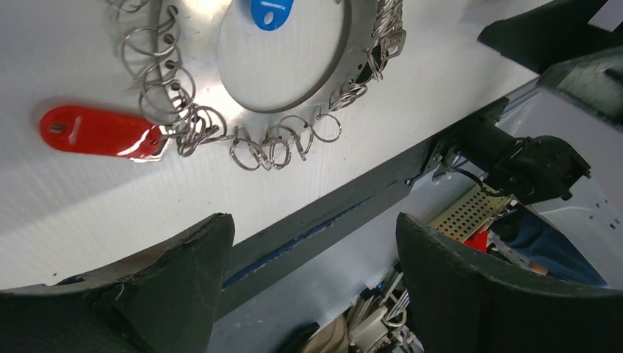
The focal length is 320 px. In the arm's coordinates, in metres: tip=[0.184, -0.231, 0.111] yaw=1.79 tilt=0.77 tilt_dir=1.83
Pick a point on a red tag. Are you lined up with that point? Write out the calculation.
Red tag: at (78, 129)
Where the gripper would land, going straight down: (216, 135)
Gap right in the image ~ -0.057 m
Gap up in the image ~ 0.038 m
Image right, in the arm's axes = (cos(yaw), sin(yaw)) = (cos(1.79), sin(1.79)) = (-0.217, 0.976)
Image up, in the arm's axes = (-sin(yaw), cos(yaw)) = (-0.976, -0.217)
Move = gap right * image right + gap up * image up = -0.057 * (-0.217, 0.976) + 0.038 * (-0.976, -0.217) = (-0.025, -0.064) m
Target = tip + move = (0.184, -0.231) + (-0.025, -0.064) = (0.159, -0.295) m
Distance to move = sqrt((-0.025)**2 + (-0.064)**2) = 0.069 m
Lined up (within 0.02 m)? 0.069 >= 0.02, so no
